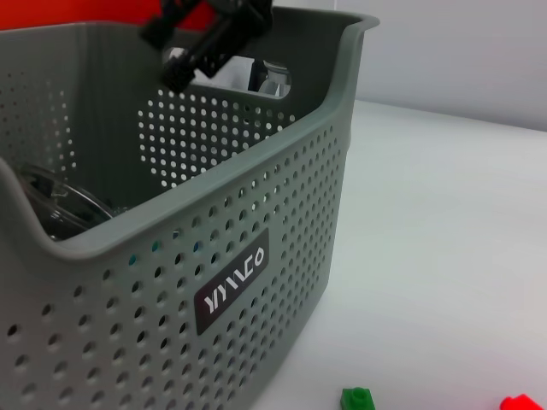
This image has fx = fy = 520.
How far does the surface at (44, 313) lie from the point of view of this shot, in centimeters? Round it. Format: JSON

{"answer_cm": 14}

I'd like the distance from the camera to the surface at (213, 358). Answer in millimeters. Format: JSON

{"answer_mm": 225}

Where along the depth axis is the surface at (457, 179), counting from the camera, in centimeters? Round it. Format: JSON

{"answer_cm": 60}

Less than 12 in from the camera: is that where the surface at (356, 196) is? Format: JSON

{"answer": false}

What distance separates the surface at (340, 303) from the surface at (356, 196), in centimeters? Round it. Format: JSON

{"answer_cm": 19}

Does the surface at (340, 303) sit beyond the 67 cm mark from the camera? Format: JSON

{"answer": false}

